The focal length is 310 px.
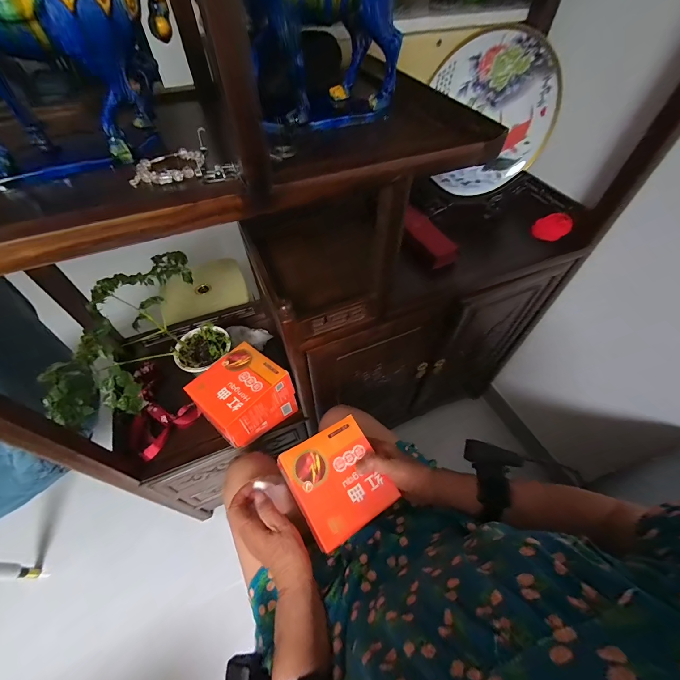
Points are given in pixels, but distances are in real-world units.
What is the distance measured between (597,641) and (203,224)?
397 millimetres

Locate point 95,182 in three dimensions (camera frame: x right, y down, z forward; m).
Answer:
(-0.263, -0.170, 0.338)

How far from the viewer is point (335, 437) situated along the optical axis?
449 mm

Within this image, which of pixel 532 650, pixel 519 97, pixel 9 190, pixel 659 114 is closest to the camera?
pixel 532 650

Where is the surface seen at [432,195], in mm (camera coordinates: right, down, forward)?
(183, -286, 623)

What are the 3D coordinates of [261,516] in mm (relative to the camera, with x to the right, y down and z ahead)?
(-97, 220, 391)

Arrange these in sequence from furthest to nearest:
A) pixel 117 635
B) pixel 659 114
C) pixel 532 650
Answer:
1. pixel 117 635
2. pixel 659 114
3. pixel 532 650

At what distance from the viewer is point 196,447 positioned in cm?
64.1

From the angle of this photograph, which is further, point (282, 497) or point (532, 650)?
point (282, 497)

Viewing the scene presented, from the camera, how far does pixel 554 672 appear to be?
0.173 metres

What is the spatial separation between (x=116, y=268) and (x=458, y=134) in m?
0.831

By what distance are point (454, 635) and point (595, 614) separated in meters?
0.097

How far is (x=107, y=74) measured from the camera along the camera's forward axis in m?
0.283

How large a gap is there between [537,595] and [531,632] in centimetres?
2.4

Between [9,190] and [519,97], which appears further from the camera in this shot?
[519,97]

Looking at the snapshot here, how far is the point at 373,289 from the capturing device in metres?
0.470

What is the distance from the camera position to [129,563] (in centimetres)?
120.4

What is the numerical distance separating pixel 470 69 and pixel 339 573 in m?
0.776

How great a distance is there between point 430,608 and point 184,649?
147.7 cm

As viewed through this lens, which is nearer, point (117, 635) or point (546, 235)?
point (546, 235)

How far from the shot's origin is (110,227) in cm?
25.3

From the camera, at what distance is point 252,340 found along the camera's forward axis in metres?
0.750

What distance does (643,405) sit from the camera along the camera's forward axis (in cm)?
72.0
